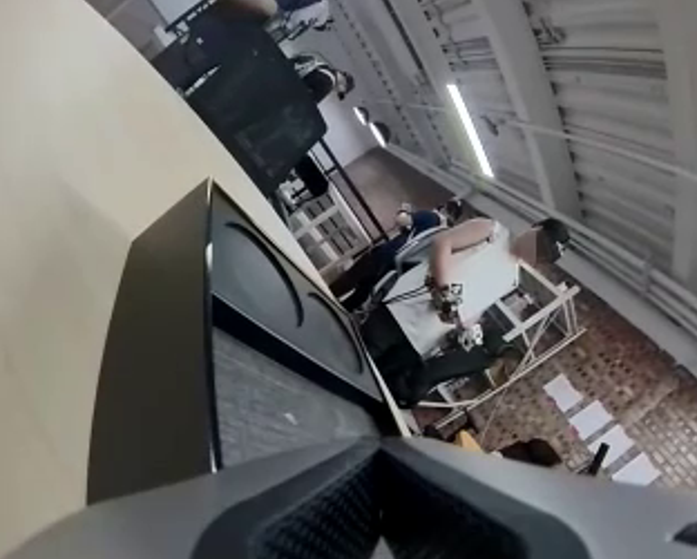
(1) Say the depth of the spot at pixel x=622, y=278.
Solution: 100.3 inches.
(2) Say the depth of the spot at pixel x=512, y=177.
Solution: 149.6 inches.
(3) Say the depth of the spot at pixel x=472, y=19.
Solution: 106.7 inches.
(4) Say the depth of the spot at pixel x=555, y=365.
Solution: 102.5 inches.
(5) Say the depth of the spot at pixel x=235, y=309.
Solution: 6.1 inches.
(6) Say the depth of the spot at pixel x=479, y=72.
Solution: 130.2 inches.
